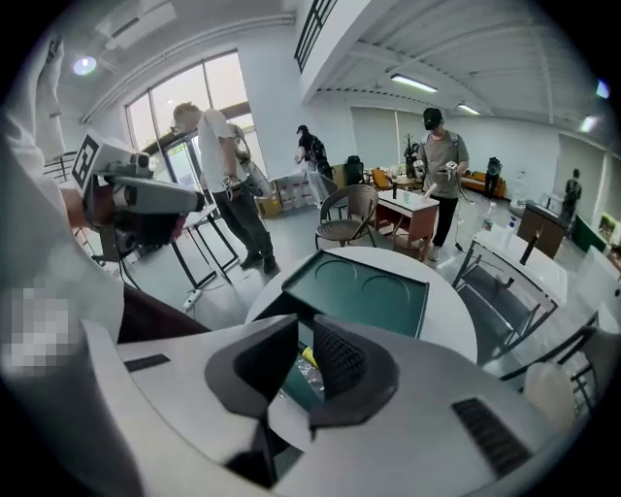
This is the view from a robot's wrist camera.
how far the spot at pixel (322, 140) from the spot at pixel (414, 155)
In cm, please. roughly 284 centimeters
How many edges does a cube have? A cube has twelve edges.
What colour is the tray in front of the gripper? Dark green
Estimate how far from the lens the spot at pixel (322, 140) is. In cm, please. About 321 centimeters.
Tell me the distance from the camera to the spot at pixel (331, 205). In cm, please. Somewhere near 137 centimeters.
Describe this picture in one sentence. A wide-angle view past a gripper's dark jaws shows a green tray on a round white table in a bright room, with several people standing around other tables and chairs.
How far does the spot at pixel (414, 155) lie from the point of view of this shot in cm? About 341 centimeters from the camera.
